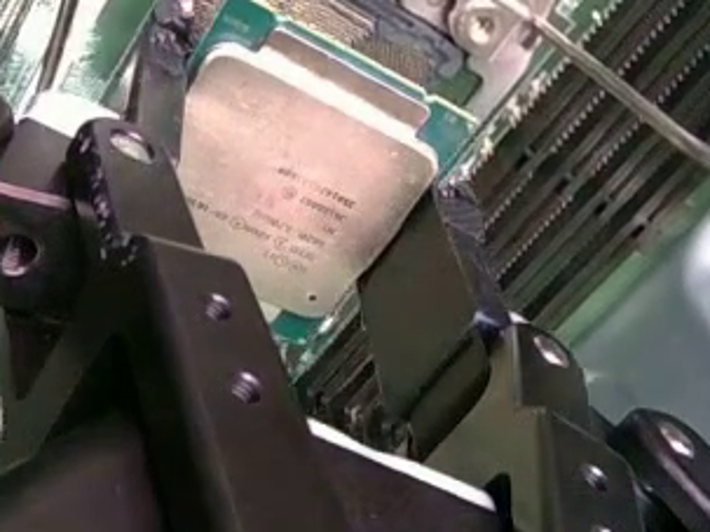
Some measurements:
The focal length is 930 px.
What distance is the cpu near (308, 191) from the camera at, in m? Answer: Approx. 0.148 m.
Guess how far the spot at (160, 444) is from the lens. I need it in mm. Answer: Approx. 75 mm.
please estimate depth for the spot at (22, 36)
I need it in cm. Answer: Approx. 15.3 cm.
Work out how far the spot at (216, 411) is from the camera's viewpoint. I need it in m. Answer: Approx. 0.074 m.
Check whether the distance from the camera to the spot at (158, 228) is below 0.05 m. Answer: Nope.
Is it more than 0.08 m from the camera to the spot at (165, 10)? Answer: Yep.
